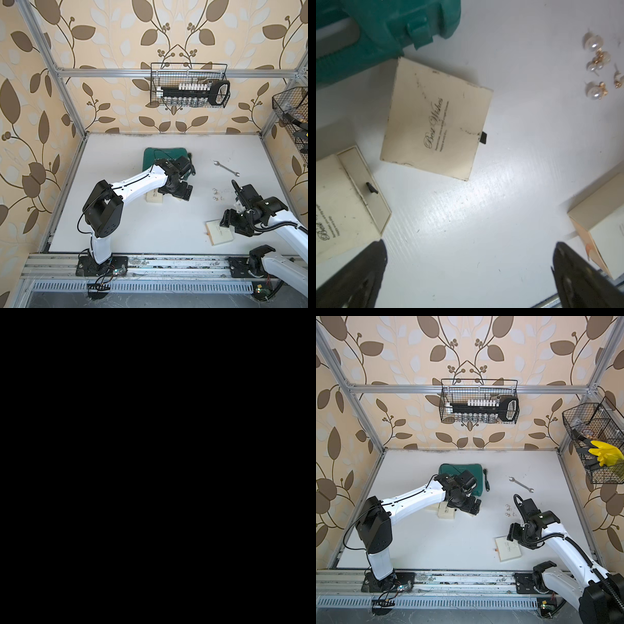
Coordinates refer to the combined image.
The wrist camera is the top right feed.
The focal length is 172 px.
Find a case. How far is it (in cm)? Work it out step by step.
Pixel: (436, 120)
Edge pixels: (389, 108), (482, 131)
Apparent size = √((482 − 389)² + (131 − 108)²) = 96 px
Physical size ≈ 7.6 cm
Depth = focal length × physical size / apparent size = 172 × 7.6 / 96 = 13.6 cm
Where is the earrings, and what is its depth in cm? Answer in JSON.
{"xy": [597, 67], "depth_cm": 18.2}
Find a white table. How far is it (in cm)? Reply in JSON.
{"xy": [489, 213], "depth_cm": 20.4}
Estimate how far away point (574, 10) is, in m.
0.165
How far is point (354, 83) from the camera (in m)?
0.153
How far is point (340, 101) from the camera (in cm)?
15.4
